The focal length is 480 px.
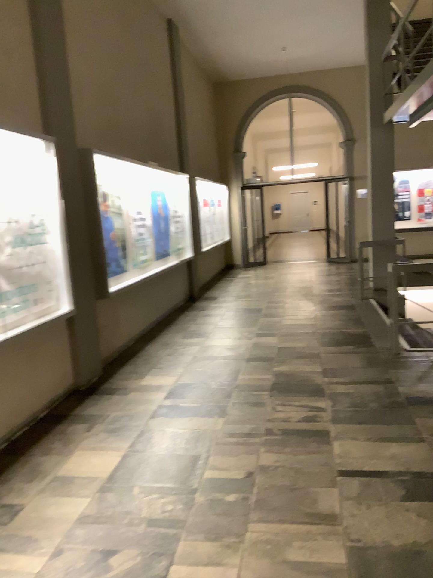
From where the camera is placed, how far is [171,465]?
2973 millimetres

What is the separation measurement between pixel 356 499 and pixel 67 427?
2.21 meters

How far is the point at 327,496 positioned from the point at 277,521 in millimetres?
335

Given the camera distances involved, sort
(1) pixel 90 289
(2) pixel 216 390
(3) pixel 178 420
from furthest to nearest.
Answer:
(1) pixel 90 289 → (2) pixel 216 390 → (3) pixel 178 420

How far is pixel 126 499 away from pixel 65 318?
2005 millimetres

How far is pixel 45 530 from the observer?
2.42 meters

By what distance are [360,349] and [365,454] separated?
2022 millimetres

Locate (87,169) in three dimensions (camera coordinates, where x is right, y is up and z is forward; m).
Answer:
(-1.20, 1.06, 4.53)

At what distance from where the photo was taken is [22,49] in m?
3.91

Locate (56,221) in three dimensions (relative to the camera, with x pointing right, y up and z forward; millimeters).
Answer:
(-1354, 522, 4102)

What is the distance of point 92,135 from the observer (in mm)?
4656

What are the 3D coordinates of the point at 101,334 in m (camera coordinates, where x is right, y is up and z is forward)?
(-1.11, -0.50, 4.70)

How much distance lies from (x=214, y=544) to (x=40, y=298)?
2431 mm

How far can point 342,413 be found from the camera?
352 cm

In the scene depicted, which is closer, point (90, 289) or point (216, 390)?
point (216, 390)

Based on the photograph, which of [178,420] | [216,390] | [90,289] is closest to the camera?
[178,420]

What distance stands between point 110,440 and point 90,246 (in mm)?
1901

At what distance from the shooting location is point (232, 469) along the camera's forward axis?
9.39 feet

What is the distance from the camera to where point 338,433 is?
3215 millimetres

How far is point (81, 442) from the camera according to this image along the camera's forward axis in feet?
11.1

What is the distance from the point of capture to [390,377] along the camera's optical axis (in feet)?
13.4
